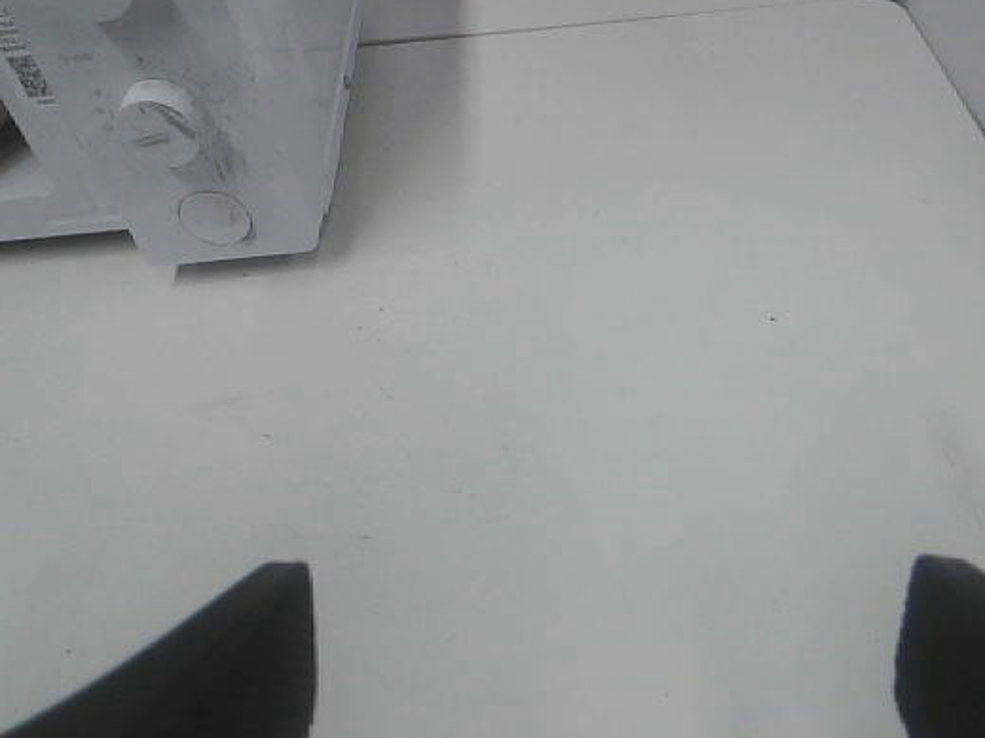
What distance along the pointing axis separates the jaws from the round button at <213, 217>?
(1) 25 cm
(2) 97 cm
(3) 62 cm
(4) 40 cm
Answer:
4
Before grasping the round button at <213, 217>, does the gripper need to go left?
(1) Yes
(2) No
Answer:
1
